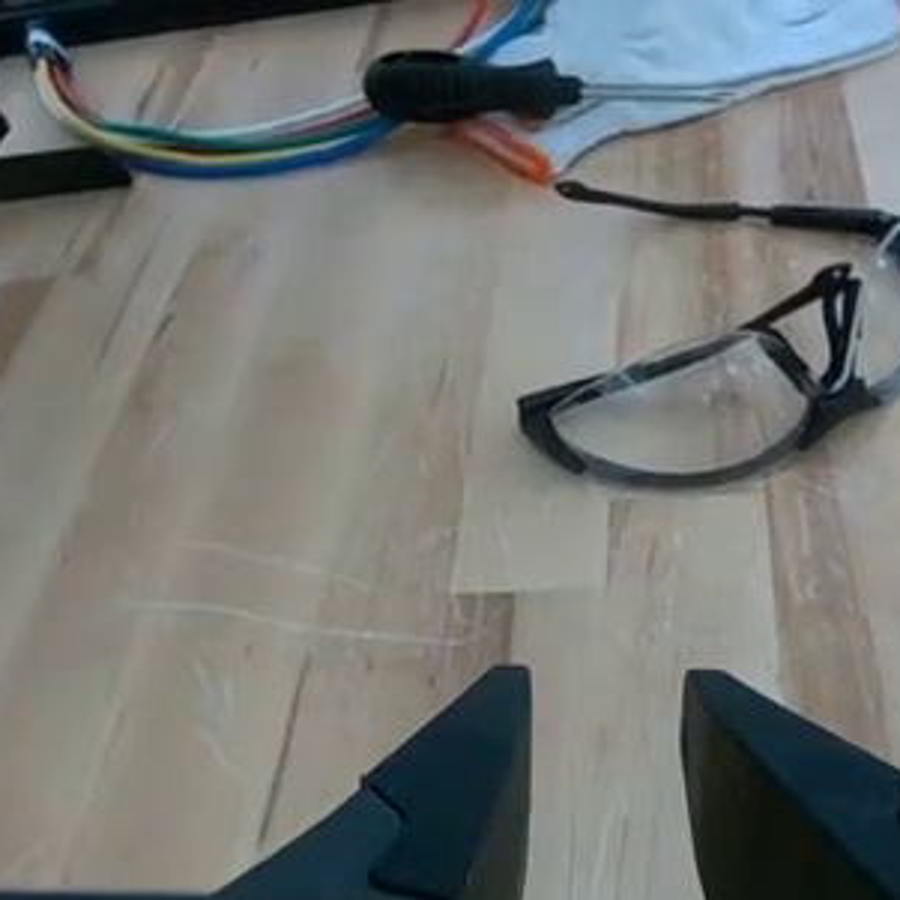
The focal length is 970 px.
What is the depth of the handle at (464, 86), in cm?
40.6
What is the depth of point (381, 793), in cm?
7.4
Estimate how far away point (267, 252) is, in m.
0.39
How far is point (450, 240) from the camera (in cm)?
37.3
